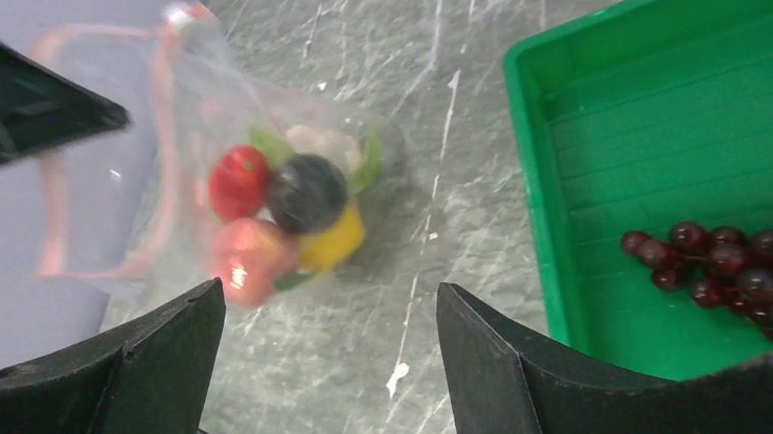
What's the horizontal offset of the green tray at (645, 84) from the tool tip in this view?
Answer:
24.2 cm to the right.
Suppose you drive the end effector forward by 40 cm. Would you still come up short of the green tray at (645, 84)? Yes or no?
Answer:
No
